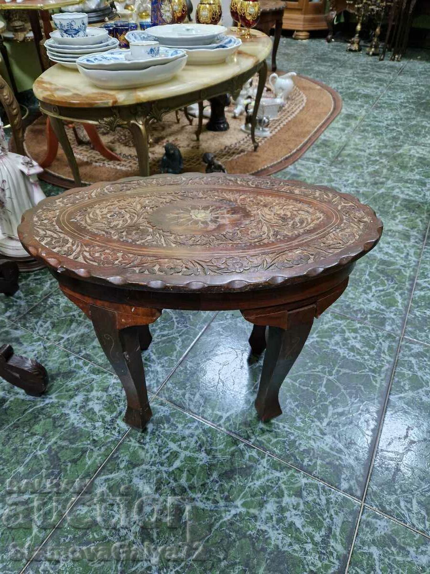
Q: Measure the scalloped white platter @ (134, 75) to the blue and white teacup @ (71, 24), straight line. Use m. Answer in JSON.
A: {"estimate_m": 0.28}
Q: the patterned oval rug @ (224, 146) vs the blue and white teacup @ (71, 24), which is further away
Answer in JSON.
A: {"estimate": "patterned oval rug"}
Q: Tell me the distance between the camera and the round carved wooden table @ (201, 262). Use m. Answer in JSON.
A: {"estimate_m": 0.87}
